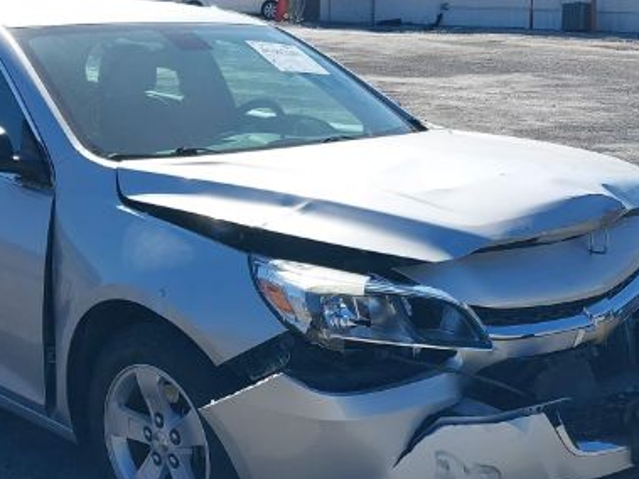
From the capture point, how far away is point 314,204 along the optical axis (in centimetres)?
344

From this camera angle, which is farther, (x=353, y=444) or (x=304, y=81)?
(x=304, y=81)

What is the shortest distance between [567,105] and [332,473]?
13.9 m

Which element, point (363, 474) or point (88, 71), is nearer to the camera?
point (363, 474)

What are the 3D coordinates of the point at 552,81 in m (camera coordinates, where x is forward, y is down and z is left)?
(20.15, -2.66, -3.94)

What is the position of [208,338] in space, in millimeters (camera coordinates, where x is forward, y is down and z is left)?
(3344, 285, 322)

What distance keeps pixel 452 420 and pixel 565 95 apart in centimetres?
1534

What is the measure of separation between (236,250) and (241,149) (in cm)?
93

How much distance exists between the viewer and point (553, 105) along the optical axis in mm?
16405

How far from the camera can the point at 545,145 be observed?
4.61 meters

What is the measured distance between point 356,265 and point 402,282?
0.45 feet

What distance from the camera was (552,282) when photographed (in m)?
3.38

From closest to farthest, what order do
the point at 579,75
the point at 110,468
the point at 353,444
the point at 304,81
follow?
the point at 353,444 → the point at 110,468 → the point at 304,81 → the point at 579,75

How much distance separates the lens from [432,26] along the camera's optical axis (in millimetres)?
39837

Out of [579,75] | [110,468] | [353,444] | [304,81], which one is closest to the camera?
[353,444]

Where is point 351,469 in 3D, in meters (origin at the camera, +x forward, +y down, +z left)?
(3.15, 0.63, -0.09)

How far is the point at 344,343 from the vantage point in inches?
125

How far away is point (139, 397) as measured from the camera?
3.76m

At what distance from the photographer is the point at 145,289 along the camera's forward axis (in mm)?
3514

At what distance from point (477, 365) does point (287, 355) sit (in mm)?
524

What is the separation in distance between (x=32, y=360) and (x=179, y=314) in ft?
2.90

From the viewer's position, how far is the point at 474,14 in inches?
1549
